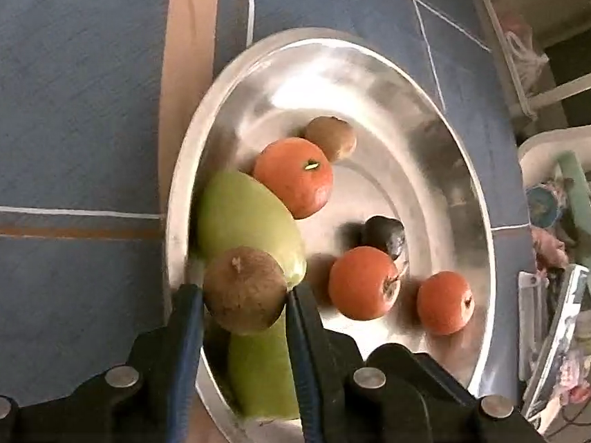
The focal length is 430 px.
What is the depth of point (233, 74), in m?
0.163
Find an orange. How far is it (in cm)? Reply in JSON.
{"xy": [294, 175], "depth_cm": 17.6}
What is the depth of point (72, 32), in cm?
15.9
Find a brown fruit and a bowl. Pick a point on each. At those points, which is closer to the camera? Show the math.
Brown fruit: pixel (245, 290), depth ≈ 11.8 cm
Bowl: pixel (432, 112), depth ≈ 25.0 cm
Depths: 11.8 < 25.0
Closer to the camera: brown fruit
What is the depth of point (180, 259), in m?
0.133
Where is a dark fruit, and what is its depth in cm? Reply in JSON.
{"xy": [383, 238], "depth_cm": 21.3}
